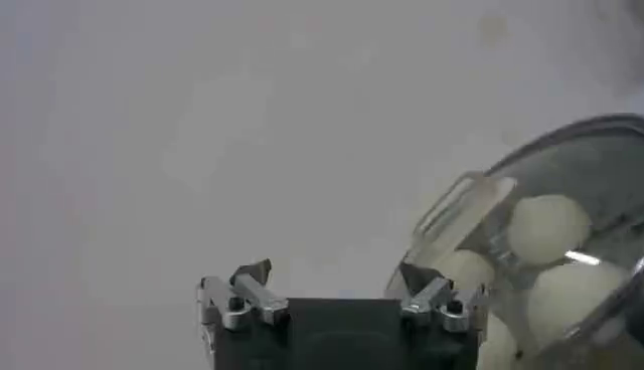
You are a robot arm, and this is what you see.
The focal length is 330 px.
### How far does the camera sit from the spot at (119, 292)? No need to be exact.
Estimated at 49cm.

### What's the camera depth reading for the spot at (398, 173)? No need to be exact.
Depth: 53cm.

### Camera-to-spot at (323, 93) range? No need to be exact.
52cm, roughly.

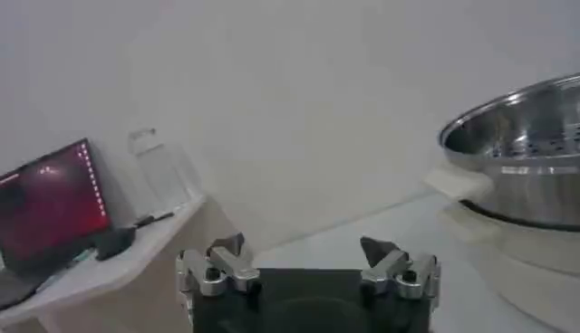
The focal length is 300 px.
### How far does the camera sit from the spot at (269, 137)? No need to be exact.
Estimated at 74cm.

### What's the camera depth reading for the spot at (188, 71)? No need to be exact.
Depth: 71cm.

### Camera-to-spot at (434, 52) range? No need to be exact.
64cm, roughly.

